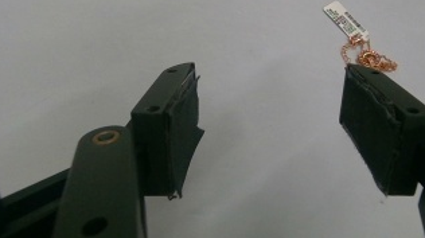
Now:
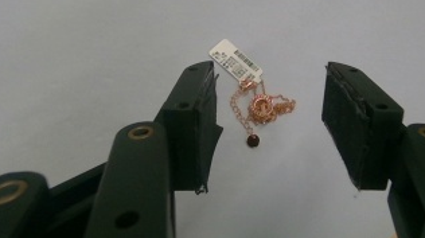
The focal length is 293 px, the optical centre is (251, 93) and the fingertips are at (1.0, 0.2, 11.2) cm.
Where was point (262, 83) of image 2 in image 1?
[368, 42]
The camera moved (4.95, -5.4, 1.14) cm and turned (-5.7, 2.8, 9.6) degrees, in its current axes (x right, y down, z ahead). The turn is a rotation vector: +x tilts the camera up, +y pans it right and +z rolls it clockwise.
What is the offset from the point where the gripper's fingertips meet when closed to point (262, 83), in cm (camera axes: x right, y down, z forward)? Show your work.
In image 1: (368, 42)
Lens distortion: small
Corrected for the turn = (368, 42) rotated by (5.7, -2.8, -9.6) degrees = (342, -5)
Shift in y = -5 - 83 = -88 px
Pixels from centre = -5 - 93 = -98 px
Depth = (focal length * move down - pixels from centre * move ahead) / shift = (293 * (-5.4) - (-98) * 1.14) / (-88) = (-1582.2 - (-111.72)) / (-88) = -1470.48 / (-88) = 16.7 cm
Right of the camera = (x - centre x) * depth / focal length = (262 - 251) * 16.7 / 293 = 0.6 cm
Down from the camera = (y - centre y) * depth / focal length = (83 - 93) * 16.7 / 293 = -0.6 cm
Offset = (right, down, depth) - fingertips = (0.6, -0.6, 16.7) - (1.0, 0.2, 11.2) = (-0.4, -0.8, 5.5) cm
Would closing now pinch that exact spot? no
